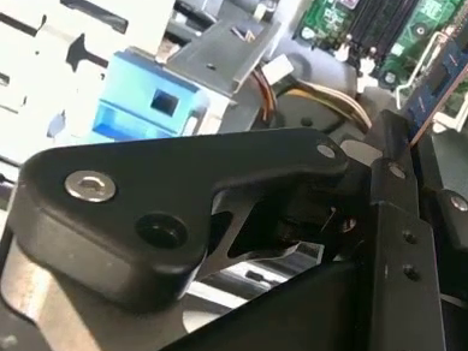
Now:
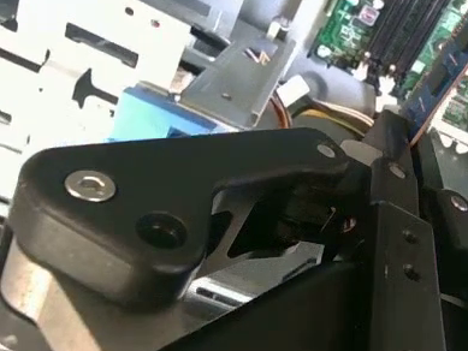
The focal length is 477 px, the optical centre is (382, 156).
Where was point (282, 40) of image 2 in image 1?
[268, 21]
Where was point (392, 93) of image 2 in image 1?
[373, 74]
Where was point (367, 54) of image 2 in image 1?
[349, 37]
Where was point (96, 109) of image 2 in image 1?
[89, 73]
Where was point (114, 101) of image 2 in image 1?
[105, 65]
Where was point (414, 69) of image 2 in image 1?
[393, 51]
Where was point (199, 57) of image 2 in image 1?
[185, 30]
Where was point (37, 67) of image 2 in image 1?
[34, 32]
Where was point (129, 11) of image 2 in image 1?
out of view
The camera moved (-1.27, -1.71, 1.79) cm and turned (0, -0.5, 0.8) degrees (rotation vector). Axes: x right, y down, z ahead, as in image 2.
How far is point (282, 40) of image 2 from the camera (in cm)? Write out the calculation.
Match in image 1: (268, 21)
Lens distortion: small
Without the rotation = (268, 21) rotated by (0, 0.5, -0.8) degrees = (271, 23)
Parallax in y = 23 − 40 = -17 px
Pixels from centre = 23 − 156 = -133 px
Depth = (focal length × move down − pixels from centre × move ahead) / parallax = (477 × (-1.71) − (-133) × 1.79) / (-17) = (-815.67 − (-238.07)) / (-17) = -577.6 / (-17) = 34.0 cm
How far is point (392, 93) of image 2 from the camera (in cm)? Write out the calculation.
Match in image 1: (373, 74)
Lens distortion: small
Without the rotation = (373, 74) rotated by (0, 0.5, -0.8) degrees = (376, 74)
Parallax in y = 74 − 93 = -19 px
Pixels from centre = 74 − 156 = -82 px
Depth = (focal length × move down − pixels from centre × move ahead) / parallax = (477 × (-1.71) − (-82) × 1.79) / (-19) = (-815.67 − (-146.78)) / (-19) = -668.89 / (-19) = 35.2 cm
